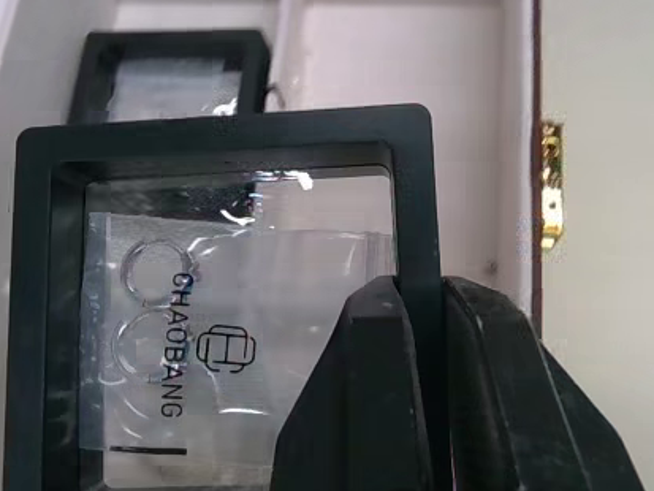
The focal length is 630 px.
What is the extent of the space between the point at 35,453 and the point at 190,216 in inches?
1.73

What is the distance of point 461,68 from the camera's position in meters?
0.22

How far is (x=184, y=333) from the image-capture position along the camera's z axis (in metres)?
0.11

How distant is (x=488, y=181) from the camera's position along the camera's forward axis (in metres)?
0.21

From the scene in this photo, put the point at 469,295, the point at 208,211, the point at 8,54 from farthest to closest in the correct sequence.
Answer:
the point at 8,54 → the point at 208,211 → the point at 469,295

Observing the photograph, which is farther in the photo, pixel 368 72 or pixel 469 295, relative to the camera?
pixel 368 72

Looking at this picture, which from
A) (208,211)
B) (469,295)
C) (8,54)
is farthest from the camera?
(8,54)

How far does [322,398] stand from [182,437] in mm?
43

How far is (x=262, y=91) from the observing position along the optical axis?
0.705ft

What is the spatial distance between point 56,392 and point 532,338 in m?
0.07

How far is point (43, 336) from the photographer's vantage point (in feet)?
0.33

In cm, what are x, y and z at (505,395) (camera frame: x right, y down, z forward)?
(1.9, 1.6, 6.6)

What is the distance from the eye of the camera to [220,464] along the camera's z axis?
105 mm

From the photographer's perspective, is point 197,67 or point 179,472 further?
point 197,67

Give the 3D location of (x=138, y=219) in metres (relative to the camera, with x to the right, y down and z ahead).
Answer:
(-0.032, -0.005, 0.110)

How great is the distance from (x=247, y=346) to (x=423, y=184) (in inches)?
1.55

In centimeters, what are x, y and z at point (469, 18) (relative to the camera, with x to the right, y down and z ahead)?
(5.2, -8.3, 22.5)

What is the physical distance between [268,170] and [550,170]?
9.2cm

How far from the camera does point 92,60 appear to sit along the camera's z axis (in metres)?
0.23

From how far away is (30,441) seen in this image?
0.10 metres

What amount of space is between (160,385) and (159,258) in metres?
0.02

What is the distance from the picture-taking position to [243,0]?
9.57 inches

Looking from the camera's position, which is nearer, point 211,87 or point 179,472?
point 179,472
